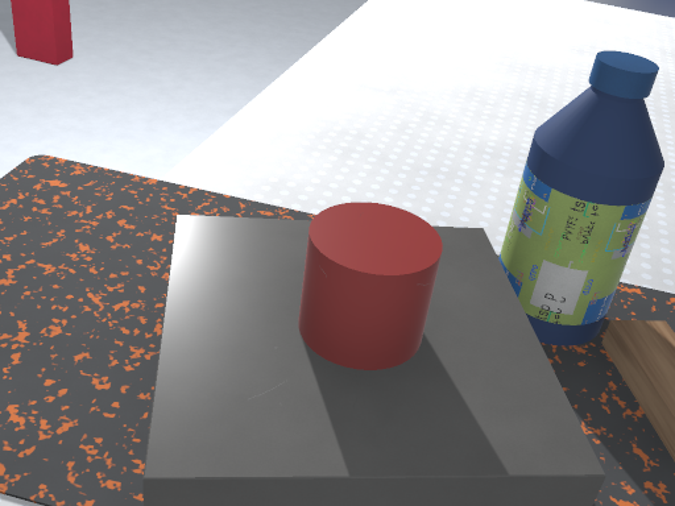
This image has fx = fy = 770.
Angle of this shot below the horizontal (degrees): 33
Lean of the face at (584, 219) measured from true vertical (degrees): 0
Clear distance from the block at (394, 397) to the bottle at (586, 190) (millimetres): 16
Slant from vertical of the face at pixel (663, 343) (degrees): 90
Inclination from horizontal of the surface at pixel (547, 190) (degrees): 89
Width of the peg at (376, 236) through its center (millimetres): 54
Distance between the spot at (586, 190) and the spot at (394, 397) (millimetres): 152
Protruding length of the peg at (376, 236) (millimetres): 48
